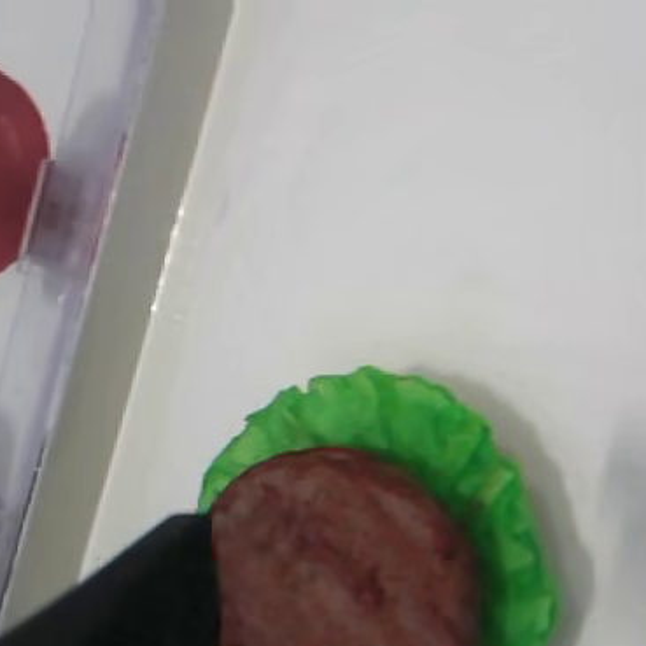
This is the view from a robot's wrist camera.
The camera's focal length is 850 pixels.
How far are the pincers' tips from the patty located at (x=344, y=604), in millimetres?

100 mm

